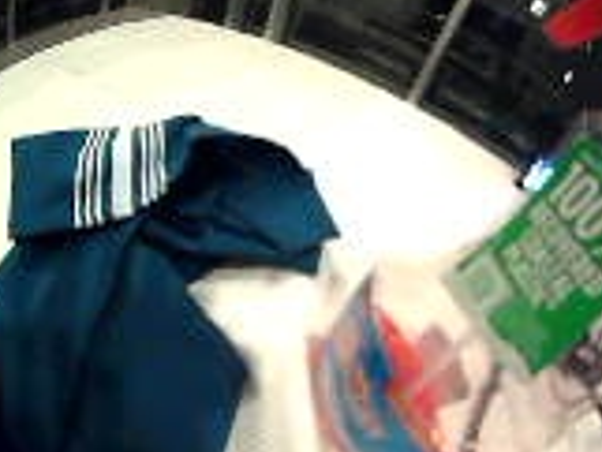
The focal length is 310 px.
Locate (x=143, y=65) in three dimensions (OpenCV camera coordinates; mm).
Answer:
(-288, -279, 454)

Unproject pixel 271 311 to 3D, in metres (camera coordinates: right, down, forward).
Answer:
(-0.023, 0.064, 0.224)

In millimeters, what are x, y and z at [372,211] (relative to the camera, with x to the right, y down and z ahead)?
(79, -17, 337)

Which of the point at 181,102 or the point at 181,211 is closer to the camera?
the point at 181,211

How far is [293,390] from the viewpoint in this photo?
186 mm

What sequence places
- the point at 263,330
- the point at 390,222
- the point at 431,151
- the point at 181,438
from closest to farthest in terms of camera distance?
the point at 181,438, the point at 263,330, the point at 390,222, the point at 431,151

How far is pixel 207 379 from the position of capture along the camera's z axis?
16.0cm

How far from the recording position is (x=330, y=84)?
55.5 centimetres

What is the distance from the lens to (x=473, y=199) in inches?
15.81

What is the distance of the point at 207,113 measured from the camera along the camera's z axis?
38.4cm

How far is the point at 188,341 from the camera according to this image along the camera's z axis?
17.2 centimetres

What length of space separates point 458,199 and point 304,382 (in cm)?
33.1

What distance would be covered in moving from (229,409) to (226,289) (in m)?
0.093

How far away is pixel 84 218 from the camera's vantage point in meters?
0.193

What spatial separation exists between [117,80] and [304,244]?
424 millimetres

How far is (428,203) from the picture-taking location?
1.218 feet

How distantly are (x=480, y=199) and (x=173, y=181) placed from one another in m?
0.409

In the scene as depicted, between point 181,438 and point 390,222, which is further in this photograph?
point 390,222

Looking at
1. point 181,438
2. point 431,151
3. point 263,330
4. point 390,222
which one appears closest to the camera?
point 181,438

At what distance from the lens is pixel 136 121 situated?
33.8 cm

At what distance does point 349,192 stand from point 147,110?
0.935ft

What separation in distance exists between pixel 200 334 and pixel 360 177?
27.2 centimetres
